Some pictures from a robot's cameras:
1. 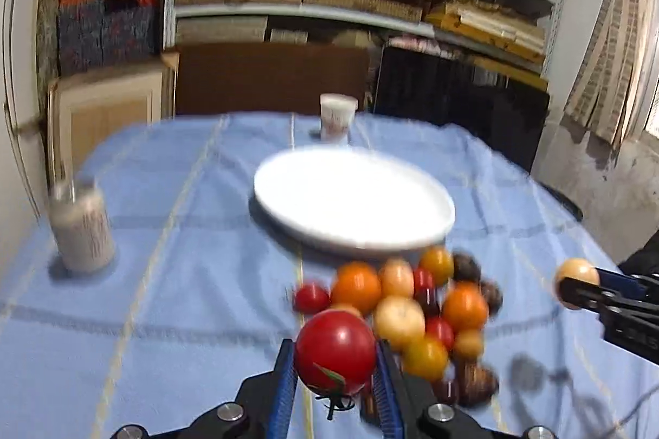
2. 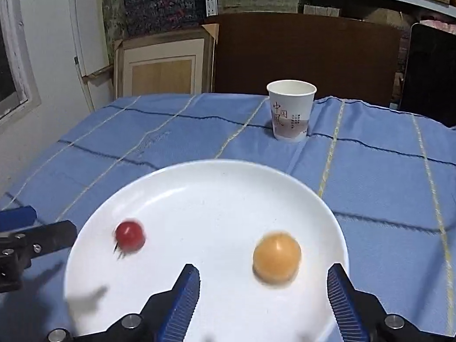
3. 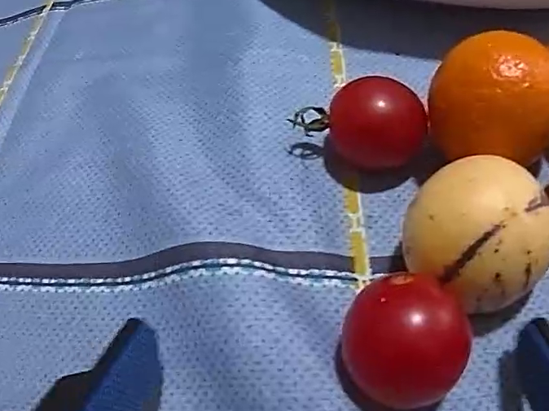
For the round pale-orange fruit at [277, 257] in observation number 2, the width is 4.0 cm.
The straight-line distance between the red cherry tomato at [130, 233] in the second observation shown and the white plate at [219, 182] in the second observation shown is 11.8 cm.
